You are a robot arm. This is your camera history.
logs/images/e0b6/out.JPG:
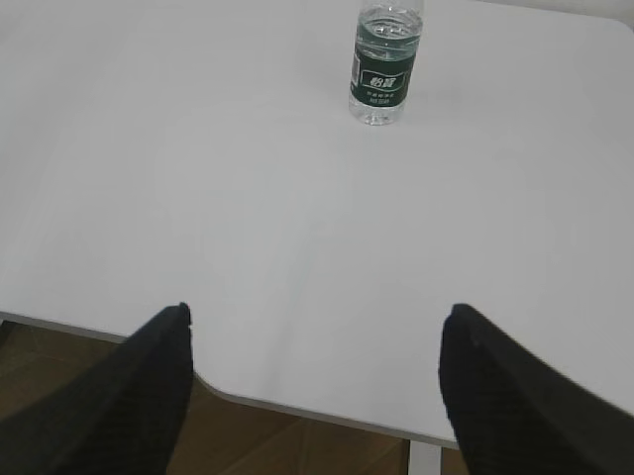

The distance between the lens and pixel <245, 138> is 49.2 cm.
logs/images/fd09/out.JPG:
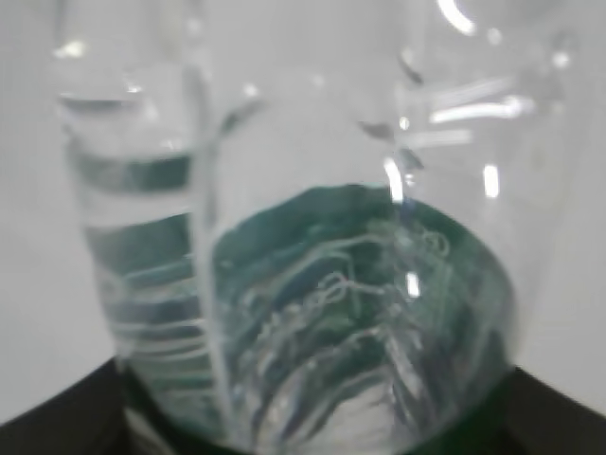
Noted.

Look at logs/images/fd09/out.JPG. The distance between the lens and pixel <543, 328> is 33.2 cm.
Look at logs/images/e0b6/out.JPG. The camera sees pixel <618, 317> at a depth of 38.8 cm.
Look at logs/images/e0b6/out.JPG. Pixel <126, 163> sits 46.0 cm from the camera.
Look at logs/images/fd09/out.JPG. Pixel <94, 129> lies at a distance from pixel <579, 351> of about 36.3 cm.
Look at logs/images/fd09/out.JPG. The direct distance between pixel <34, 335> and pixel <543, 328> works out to 34.1 cm.
